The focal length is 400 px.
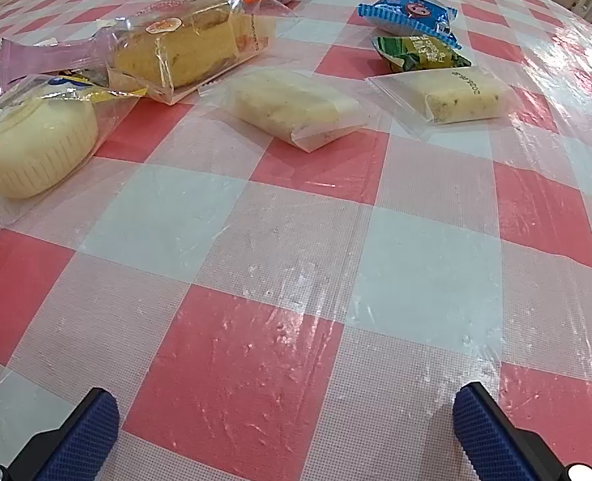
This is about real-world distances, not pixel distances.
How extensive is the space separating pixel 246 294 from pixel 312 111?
0.10 m

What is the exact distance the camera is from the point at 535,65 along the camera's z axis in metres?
0.29

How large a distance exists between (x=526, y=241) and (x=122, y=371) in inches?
6.66

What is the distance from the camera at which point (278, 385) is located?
0.12m

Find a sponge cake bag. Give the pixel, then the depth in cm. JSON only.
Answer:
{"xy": [180, 47], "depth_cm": 20.6}

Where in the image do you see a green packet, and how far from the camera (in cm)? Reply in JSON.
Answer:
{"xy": [417, 50], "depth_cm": 23.6}

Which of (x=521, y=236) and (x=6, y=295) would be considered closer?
(x=6, y=295)

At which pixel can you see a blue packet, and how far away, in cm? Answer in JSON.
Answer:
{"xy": [404, 10], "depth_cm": 26.5}

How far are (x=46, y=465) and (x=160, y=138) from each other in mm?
173

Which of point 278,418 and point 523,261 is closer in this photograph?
point 278,418

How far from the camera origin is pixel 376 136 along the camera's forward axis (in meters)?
0.20

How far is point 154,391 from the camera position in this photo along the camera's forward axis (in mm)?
114

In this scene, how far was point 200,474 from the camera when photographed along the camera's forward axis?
0.322ft

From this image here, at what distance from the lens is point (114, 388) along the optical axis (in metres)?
0.11

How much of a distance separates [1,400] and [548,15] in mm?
715

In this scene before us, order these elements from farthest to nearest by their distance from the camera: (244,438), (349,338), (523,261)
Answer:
(523,261) → (349,338) → (244,438)

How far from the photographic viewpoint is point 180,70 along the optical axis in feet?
0.70

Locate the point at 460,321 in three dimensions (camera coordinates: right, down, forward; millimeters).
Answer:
(58, 28, 132)

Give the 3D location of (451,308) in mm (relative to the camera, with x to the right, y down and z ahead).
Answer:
(56, 23, 136)

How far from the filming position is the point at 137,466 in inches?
3.87

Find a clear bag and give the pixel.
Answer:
(37,147)
